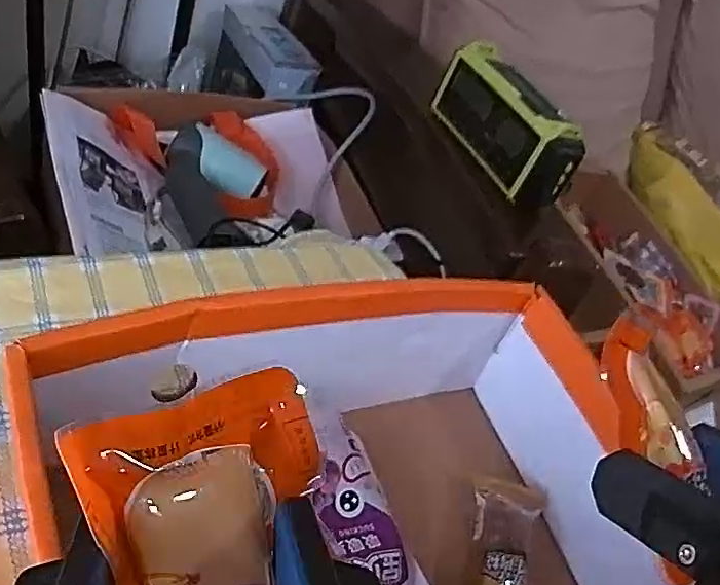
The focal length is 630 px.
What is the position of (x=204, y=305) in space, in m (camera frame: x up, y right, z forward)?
(-0.005, -0.056, 0.227)

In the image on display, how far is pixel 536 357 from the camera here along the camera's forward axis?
12.25 inches

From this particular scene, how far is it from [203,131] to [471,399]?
1.484 ft

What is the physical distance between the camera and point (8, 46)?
76.8 cm

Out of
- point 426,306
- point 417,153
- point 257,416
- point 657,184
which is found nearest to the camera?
point 257,416

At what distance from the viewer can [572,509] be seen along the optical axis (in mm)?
288

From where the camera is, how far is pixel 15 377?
17.1 centimetres

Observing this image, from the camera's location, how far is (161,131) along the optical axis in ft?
2.250

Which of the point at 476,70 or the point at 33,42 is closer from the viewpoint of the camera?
the point at 476,70

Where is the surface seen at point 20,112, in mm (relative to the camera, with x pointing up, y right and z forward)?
(295, -510, 858)

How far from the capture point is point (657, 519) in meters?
0.138

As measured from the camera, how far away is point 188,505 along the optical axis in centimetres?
9.8

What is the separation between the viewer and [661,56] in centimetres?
114.2

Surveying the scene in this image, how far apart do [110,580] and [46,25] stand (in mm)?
943

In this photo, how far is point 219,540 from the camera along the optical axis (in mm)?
101

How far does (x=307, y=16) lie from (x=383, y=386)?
799mm

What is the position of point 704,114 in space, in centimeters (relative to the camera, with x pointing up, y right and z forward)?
(37.6, 74.5, 116.1)

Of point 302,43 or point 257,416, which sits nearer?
point 257,416

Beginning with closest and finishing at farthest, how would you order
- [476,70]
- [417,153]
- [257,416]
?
[257,416]
[476,70]
[417,153]

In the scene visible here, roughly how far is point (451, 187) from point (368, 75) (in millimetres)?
276

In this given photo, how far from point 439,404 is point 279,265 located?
4.69 inches

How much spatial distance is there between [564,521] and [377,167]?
516 mm

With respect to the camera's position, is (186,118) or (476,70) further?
(186,118)
